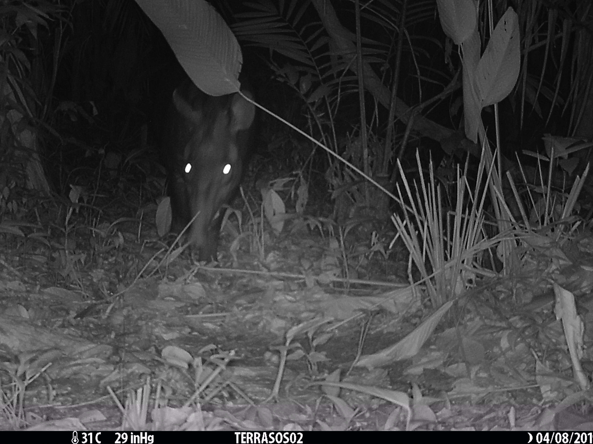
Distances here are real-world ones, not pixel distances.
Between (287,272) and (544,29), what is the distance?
183cm

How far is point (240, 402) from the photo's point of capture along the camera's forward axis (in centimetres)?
209

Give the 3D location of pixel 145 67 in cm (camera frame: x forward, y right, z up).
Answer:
(493, -95, 97)

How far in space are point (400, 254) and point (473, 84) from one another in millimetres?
998

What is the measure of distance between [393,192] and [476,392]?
176 centimetres

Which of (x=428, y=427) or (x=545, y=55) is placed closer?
(x=428, y=427)

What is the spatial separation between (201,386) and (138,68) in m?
3.18

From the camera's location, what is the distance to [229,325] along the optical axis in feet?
9.24

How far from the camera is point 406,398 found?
1974mm

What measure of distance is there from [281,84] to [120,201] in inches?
55.7

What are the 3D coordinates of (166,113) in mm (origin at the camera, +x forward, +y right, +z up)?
(3803, -625, 522)

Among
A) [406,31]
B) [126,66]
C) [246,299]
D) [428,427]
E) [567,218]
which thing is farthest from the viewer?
[126,66]

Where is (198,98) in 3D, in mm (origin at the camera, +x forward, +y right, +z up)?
(3606, -446, 564)

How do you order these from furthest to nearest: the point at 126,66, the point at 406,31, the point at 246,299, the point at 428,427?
the point at 126,66, the point at 406,31, the point at 246,299, the point at 428,427

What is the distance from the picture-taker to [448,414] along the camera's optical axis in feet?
6.62

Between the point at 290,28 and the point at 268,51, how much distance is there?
711 mm

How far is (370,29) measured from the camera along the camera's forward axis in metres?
4.72

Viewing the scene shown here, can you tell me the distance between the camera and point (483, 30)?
317 centimetres

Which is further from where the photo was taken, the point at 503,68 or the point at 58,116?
the point at 58,116

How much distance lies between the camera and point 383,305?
271cm

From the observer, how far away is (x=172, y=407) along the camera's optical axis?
6.56 ft

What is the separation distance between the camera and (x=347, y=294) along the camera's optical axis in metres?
2.98

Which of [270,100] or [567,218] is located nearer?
[567,218]
